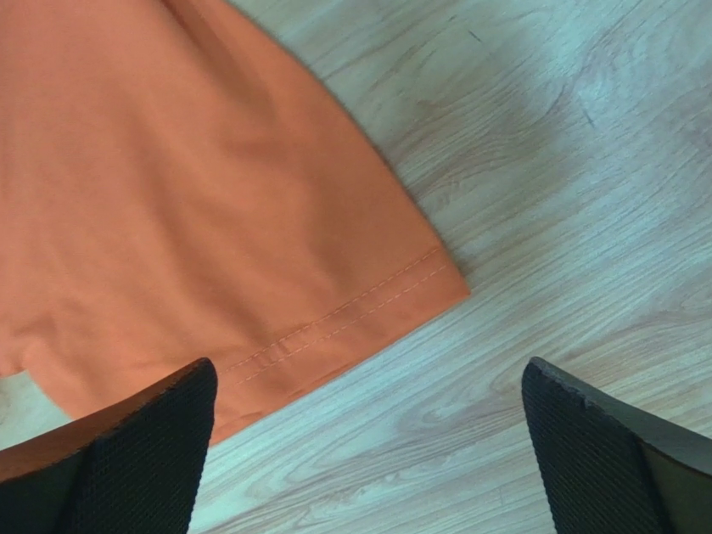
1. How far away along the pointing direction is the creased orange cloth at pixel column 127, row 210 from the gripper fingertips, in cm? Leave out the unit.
6.4
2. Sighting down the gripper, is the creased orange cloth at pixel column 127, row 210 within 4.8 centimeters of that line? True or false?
False.
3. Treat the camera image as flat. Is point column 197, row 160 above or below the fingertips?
Above.
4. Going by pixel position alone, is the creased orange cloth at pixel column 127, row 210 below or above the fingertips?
Above.
